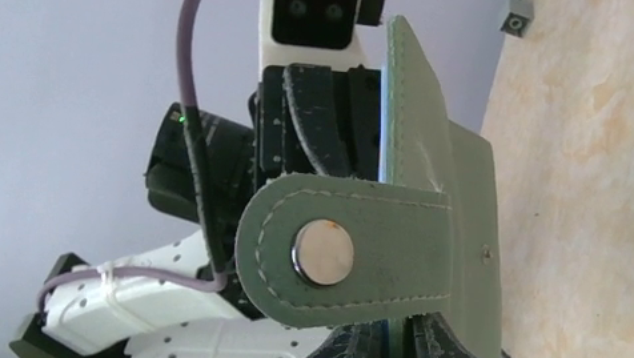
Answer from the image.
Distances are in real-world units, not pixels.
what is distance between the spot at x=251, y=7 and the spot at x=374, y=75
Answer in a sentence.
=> My estimate is 56.9 cm.
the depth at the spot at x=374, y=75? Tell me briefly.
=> Roughly 28.2 cm.
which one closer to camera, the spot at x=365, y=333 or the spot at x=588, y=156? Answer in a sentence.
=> The spot at x=365, y=333 is nearer.
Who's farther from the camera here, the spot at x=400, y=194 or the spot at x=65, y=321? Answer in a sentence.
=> The spot at x=65, y=321 is further.
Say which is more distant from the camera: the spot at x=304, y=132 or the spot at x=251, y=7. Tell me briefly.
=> Farther: the spot at x=251, y=7
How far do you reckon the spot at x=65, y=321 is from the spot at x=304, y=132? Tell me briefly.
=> Roughly 32.7 cm.
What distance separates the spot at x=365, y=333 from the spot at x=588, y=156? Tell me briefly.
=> Somewhere around 40.0 cm.
